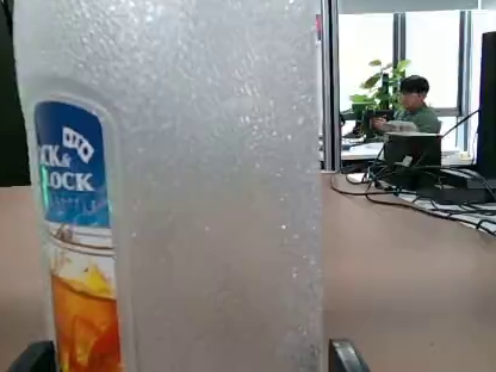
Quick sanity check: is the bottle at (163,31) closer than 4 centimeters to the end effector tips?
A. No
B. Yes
A
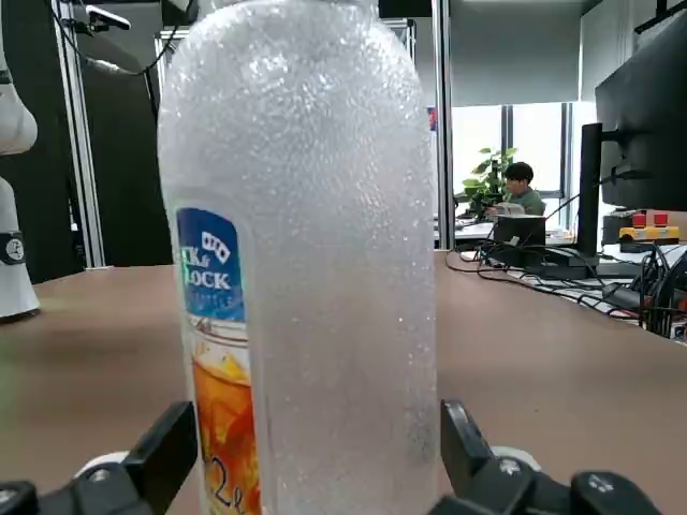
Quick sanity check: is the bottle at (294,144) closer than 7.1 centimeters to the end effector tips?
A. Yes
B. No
B
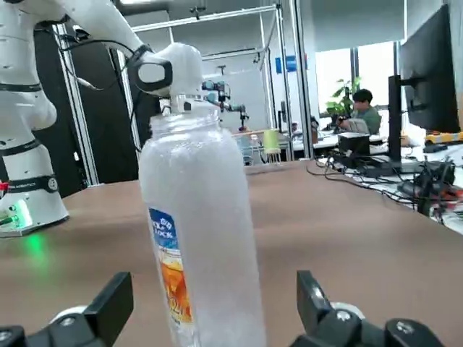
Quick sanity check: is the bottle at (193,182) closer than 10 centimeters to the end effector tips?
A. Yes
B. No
A
